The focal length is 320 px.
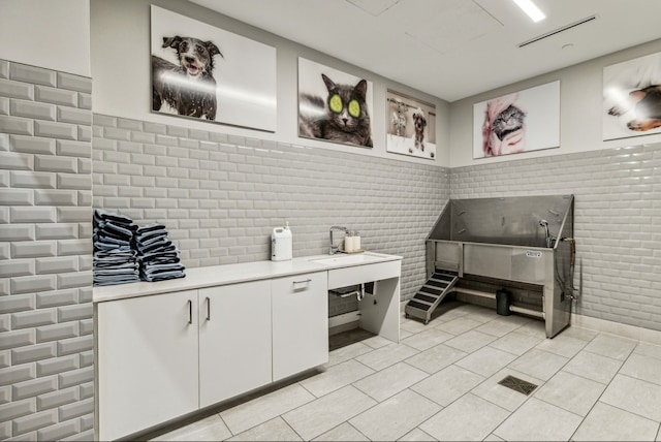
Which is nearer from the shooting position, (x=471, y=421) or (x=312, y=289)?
(x=471, y=421)

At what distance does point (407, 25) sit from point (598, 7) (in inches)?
63.7

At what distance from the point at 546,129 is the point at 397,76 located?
2053 mm

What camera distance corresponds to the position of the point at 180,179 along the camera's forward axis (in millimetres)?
2590

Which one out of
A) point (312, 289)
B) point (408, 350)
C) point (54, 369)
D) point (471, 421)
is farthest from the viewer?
point (408, 350)

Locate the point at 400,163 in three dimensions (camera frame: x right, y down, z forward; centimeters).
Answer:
(97, -79, 438)

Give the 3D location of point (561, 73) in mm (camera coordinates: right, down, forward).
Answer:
(2897, -1847, 3967)

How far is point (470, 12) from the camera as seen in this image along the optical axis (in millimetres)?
2816

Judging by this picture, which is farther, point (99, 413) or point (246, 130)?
point (246, 130)

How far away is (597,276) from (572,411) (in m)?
2.22

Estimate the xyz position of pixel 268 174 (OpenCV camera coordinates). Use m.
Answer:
(-0.61, -0.46, 3.08)

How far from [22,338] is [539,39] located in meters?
4.78

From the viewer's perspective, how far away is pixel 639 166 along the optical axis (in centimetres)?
343

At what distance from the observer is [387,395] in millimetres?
2426

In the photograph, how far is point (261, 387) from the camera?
2.43 meters

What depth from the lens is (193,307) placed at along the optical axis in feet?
6.73

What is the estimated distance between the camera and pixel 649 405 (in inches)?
90.0

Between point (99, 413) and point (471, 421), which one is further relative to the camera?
point (471, 421)

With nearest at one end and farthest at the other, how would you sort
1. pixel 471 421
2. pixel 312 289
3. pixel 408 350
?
pixel 471 421 < pixel 312 289 < pixel 408 350

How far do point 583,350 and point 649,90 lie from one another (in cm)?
284

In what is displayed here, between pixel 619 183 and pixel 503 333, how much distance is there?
84.0 inches

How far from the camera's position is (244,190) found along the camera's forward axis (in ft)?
9.61

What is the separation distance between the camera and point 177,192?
257 cm
